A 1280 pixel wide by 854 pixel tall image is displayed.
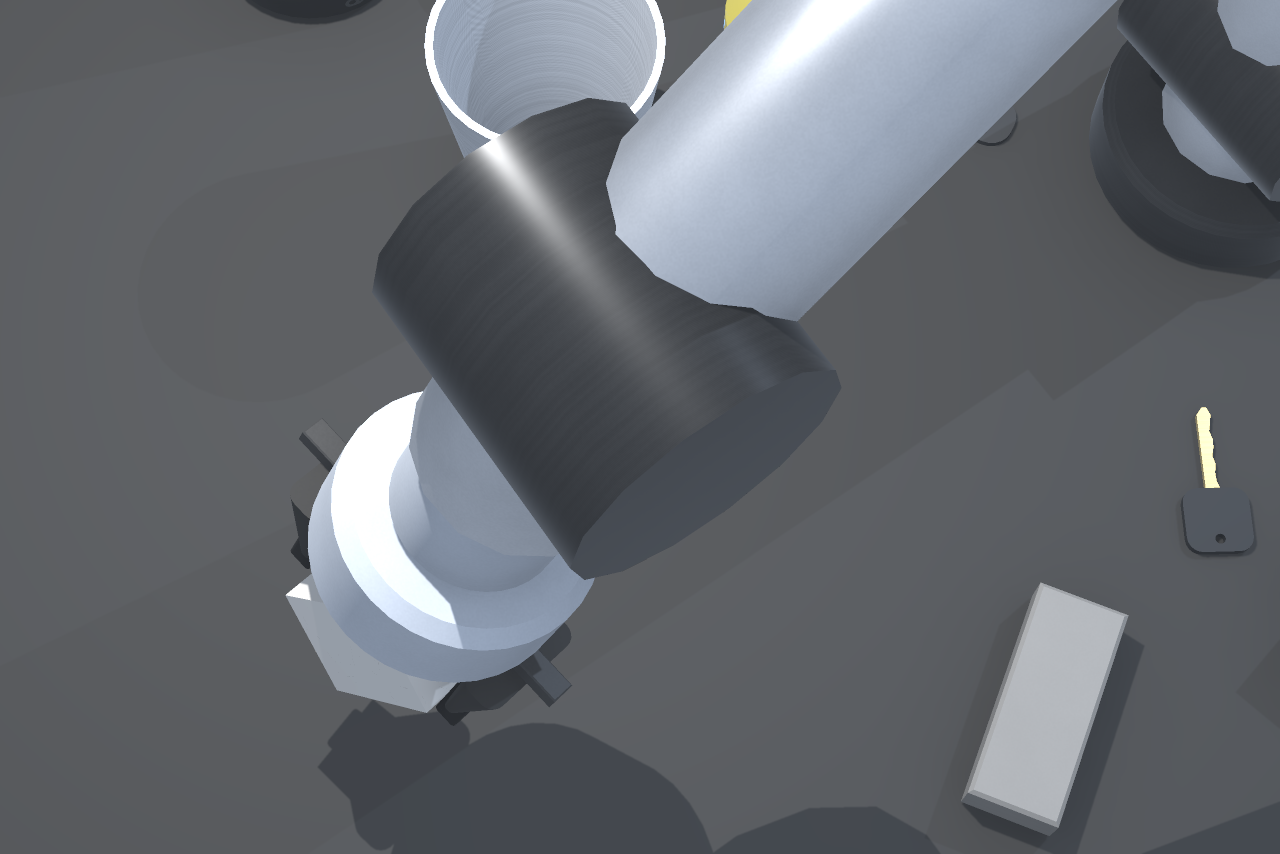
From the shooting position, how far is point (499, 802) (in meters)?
0.81

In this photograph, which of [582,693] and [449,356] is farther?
[582,693]

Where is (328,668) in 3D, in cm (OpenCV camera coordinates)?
(-10.7, 8.3, 74.9)

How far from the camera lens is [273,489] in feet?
2.79

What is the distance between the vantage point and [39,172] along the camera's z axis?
0.90 meters

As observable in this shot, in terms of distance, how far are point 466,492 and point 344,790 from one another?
0.27 meters

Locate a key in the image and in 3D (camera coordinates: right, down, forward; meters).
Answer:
(1214, 506), at (0.222, 0.031, 0.845)

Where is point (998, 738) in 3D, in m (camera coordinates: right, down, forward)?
(0.130, 0.113, 0.796)

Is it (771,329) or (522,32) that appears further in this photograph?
(522,32)

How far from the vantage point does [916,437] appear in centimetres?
85.8

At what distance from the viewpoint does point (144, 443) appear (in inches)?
33.68

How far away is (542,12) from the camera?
0.84m

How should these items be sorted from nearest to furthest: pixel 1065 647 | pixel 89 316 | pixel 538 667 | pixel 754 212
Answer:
pixel 754 212, pixel 538 667, pixel 1065 647, pixel 89 316

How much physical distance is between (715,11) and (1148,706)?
33.8 cm

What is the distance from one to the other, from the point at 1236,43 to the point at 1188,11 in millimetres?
23

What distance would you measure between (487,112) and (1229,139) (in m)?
0.29

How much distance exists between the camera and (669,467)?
51.4cm

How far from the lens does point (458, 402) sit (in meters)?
0.54
